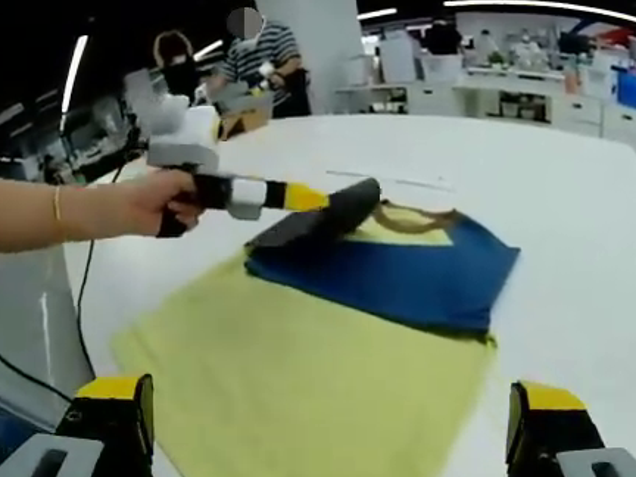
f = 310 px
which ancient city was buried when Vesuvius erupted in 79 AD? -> Pompeii
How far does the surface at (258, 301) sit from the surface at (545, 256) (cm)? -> Looks like 33.3 cm.
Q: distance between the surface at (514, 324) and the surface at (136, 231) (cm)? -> Just about 35.8 cm.
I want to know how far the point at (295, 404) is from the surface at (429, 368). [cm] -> Around 11.1 cm, point to point.
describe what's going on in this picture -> A person's hand is holding a gripper tool that lifts a dark part of a yellow and blue shirt on a white table, with people and workbenches in the background.
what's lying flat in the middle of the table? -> It's a shirt with colour-blocked panels.
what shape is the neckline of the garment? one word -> Round
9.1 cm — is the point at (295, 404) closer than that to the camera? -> No
